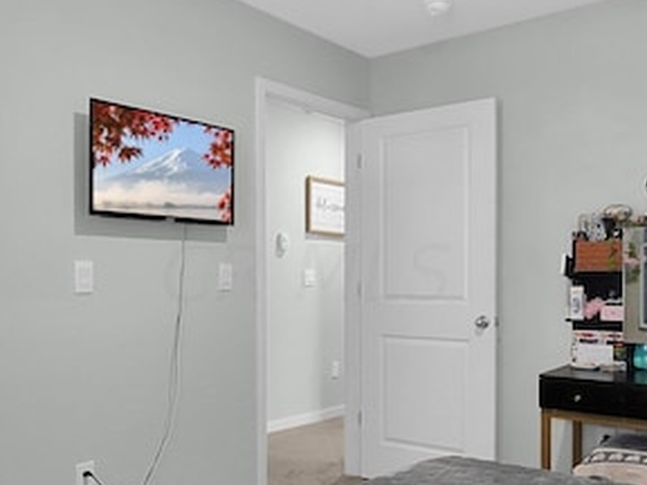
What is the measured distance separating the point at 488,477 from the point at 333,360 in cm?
422

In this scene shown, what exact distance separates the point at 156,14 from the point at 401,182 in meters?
1.63

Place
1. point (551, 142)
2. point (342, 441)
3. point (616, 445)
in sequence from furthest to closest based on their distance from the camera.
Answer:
point (342, 441), point (551, 142), point (616, 445)

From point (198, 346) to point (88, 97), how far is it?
3.83 ft

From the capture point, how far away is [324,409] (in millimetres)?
6035

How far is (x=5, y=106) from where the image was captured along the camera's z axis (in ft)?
8.54

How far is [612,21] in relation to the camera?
11.7ft

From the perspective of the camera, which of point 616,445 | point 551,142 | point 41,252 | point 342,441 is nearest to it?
point 41,252

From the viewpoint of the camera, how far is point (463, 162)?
3926 millimetres

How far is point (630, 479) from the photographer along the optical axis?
2896 mm

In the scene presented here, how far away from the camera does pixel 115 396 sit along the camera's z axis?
2929mm

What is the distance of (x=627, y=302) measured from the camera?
11.3 ft

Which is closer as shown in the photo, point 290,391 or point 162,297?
point 162,297

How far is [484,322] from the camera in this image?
3782mm

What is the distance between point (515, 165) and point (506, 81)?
437mm

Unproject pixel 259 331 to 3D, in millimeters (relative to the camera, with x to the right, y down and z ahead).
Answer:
(-315, 435, 3579)

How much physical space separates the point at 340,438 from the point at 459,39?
285cm

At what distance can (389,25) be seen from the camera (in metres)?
3.90

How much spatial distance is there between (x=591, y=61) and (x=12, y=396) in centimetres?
298

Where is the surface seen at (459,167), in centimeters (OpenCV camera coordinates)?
(71, -39, 394)

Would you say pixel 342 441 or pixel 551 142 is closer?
pixel 551 142

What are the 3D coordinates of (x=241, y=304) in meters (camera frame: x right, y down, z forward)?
(-0.39, 0.30, 3.51)
